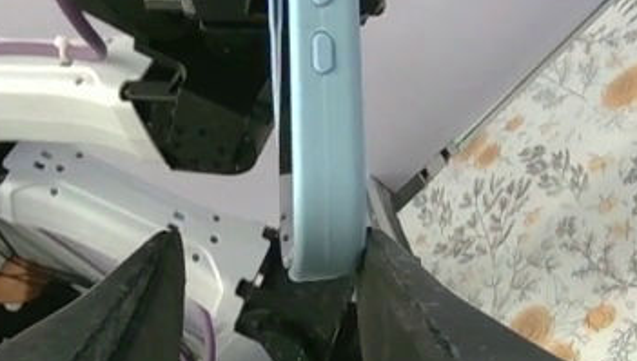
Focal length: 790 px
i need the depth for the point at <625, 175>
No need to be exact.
around 56 centimeters
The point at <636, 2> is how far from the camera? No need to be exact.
around 69 centimeters
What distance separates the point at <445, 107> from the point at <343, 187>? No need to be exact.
around 75 centimeters
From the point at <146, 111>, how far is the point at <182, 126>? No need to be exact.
around 3 centimeters
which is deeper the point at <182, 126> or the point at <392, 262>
the point at <182, 126>
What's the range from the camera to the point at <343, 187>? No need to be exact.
around 13 centimeters
